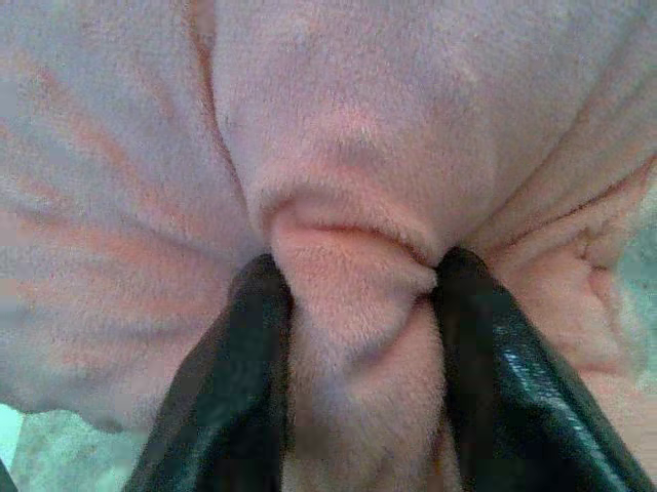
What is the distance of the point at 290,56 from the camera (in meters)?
0.06

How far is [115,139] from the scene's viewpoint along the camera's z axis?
0.08 meters

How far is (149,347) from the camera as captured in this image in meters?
0.10

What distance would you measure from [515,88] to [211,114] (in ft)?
0.17

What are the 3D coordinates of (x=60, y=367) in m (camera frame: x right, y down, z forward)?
(-0.064, 0.030, 0.098)

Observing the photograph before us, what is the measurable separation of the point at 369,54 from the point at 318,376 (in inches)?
2.02

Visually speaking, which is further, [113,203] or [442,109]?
[113,203]

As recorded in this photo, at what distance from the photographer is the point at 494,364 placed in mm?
62

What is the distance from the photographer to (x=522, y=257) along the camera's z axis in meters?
0.10

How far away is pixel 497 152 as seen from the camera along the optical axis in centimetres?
7.2

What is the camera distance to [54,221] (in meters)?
0.09

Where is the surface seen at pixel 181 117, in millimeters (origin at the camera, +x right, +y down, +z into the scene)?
(-28, -23, 78)

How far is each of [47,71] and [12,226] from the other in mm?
39

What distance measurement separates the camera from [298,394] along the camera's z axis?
0.07 metres

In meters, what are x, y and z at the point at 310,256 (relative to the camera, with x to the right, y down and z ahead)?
(-0.003, 0.003, 0.069)

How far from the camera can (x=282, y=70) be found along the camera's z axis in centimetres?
6.6

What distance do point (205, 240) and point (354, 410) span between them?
4.8 centimetres

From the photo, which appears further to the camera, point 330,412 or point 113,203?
point 113,203

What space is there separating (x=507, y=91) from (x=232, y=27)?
0.149 ft

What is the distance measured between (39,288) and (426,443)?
9.1cm
